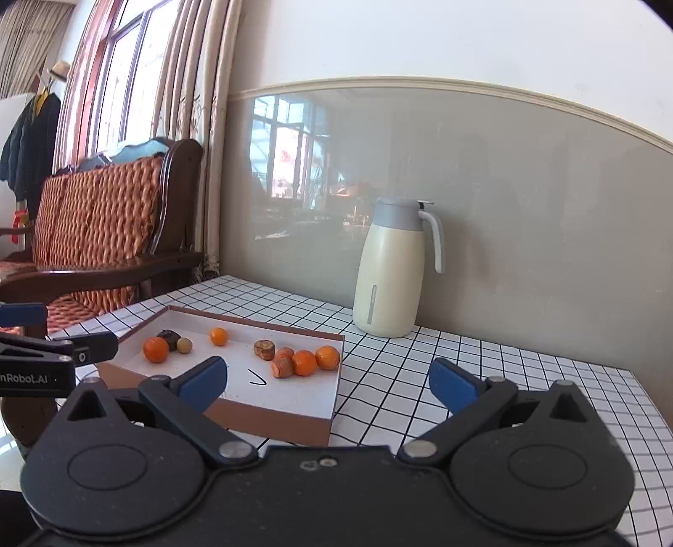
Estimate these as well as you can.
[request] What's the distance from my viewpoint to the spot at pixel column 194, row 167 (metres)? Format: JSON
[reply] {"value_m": 0.821}
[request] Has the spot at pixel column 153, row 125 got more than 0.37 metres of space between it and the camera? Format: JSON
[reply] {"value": true}
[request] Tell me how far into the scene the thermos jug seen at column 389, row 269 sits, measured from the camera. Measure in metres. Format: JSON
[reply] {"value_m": 0.583}
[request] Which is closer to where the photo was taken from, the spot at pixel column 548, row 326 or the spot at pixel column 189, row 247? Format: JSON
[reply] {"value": "spot at pixel column 548, row 326"}
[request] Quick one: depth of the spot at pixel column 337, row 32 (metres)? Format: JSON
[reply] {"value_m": 0.652}
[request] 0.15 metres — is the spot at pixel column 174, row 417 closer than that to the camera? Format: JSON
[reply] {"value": true}
